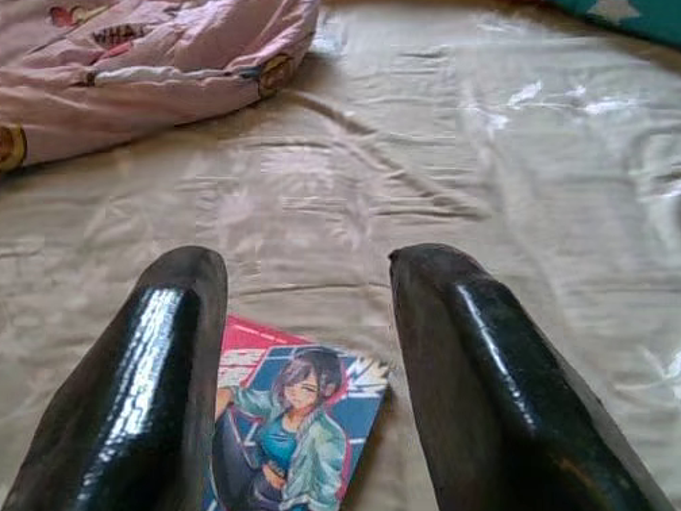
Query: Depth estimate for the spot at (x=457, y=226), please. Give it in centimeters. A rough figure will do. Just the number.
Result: 53
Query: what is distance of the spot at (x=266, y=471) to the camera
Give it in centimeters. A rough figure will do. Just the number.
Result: 35
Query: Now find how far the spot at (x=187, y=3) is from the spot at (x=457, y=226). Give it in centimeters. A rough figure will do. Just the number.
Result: 54
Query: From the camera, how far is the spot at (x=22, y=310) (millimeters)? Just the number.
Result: 461
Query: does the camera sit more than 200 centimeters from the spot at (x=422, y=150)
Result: nope
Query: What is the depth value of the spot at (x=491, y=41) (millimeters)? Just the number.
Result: 779
